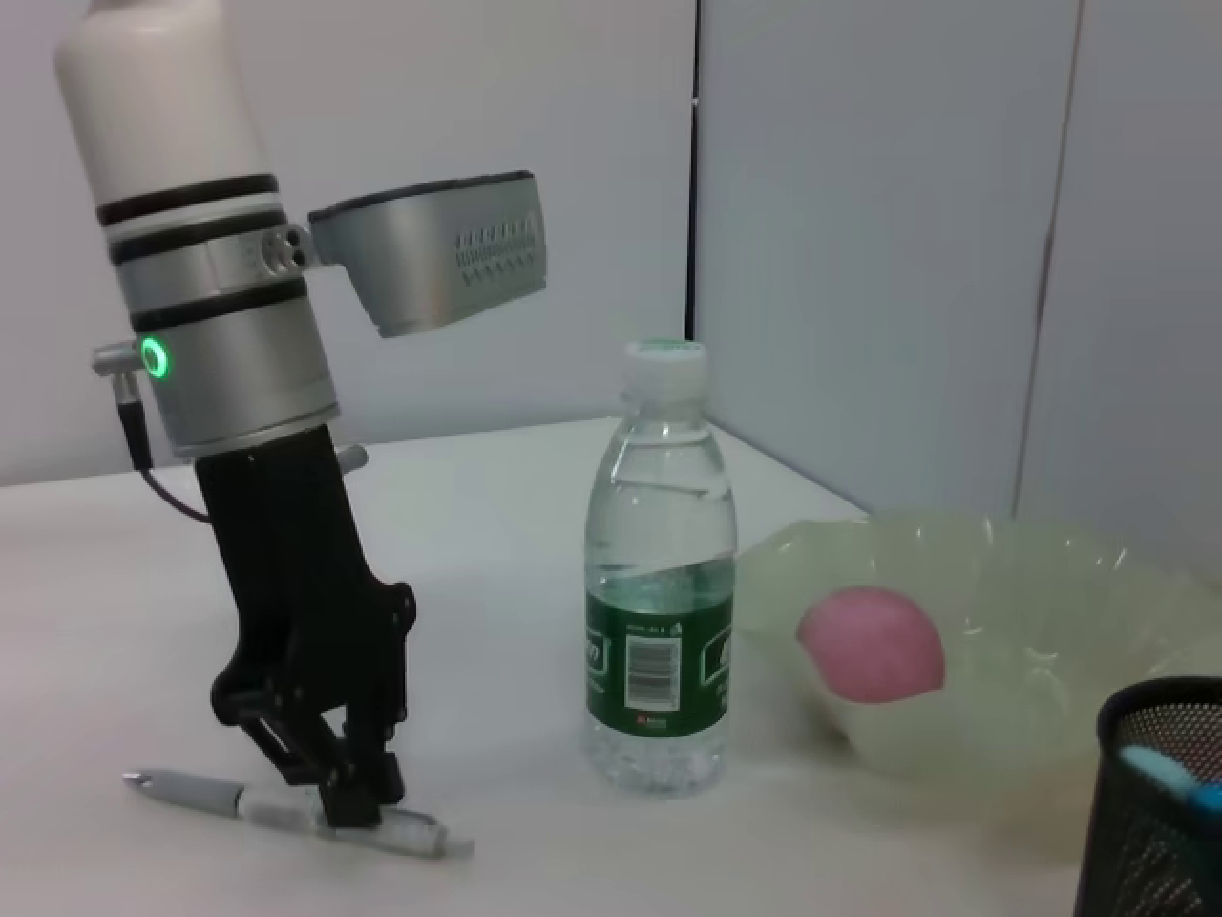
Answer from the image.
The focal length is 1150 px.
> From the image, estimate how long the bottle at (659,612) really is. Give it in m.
0.182m
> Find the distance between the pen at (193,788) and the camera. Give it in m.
0.459m
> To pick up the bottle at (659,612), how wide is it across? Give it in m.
0.059m
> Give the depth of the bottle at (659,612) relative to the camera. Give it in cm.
43.9cm
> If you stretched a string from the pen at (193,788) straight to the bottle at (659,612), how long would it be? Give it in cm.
19.7cm
